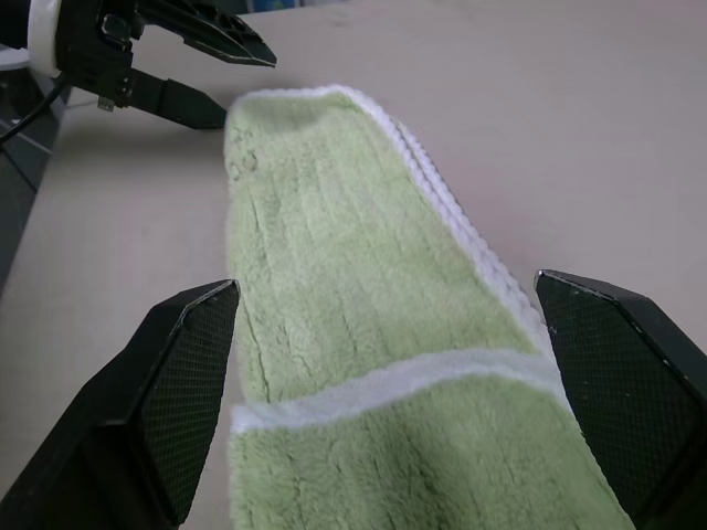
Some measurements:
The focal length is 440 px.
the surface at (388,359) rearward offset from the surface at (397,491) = 0.032 m
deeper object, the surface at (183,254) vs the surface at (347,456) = The surface at (183,254)
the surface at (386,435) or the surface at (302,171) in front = The surface at (386,435)
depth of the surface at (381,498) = 0.123 m
